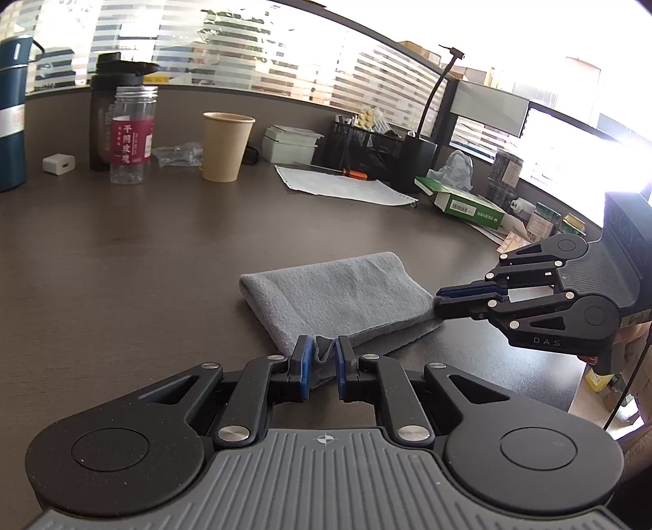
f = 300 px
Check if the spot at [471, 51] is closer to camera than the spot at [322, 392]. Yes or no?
no
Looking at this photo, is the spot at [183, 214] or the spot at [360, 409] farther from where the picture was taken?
spot at [183, 214]
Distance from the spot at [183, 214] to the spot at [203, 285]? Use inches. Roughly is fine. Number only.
5
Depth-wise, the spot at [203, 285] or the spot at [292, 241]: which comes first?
spot at [203, 285]
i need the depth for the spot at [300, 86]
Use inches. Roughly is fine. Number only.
22
